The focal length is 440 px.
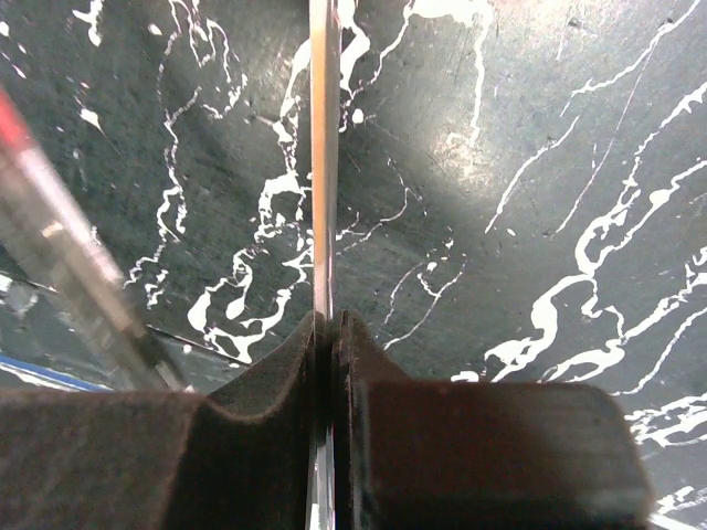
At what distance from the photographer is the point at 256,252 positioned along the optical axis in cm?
19.2

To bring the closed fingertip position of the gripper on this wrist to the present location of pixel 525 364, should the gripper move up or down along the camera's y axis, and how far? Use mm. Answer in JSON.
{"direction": "down", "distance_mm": 34}

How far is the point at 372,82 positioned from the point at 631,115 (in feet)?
0.302

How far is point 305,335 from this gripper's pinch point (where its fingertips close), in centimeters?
3.4

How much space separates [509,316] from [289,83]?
14.4 centimetres

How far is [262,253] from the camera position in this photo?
192 mm

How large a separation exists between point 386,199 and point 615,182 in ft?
0.292

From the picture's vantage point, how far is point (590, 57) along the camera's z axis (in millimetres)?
141

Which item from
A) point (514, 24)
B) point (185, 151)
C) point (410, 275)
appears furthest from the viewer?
point (410, 275)

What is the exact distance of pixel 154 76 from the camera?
15.0 cm

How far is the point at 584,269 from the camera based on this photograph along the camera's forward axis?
0.629 ft

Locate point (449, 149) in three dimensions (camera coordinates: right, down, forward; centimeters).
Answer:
(3.5, -4.5, 16.2)

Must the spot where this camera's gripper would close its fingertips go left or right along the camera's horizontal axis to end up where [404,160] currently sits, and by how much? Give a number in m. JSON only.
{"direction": "right", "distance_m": 0.027}

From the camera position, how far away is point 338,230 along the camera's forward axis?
184 millimetres

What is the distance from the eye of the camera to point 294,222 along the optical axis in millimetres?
182

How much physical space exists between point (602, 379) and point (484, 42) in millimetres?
187

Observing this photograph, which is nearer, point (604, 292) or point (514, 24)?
point (514, 24)

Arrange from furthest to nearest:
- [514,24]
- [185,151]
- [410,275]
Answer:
[410,275], [185,151], [514,24]

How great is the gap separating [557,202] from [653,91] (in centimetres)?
4.8

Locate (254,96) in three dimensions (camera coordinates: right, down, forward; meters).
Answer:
(-0.035, -0.061, 0.153)

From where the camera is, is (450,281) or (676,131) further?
(450,281)

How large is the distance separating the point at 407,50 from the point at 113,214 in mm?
136

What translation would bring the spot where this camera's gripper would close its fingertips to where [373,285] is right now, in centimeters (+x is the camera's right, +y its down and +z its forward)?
(1.7, -0.9, 5.2)

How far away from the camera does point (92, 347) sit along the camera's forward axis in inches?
9.29

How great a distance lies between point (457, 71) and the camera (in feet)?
0.477

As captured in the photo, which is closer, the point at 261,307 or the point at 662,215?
the point at 662,215

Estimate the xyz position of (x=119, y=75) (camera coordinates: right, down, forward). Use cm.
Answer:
(-8.2, -6.7, 15.0)
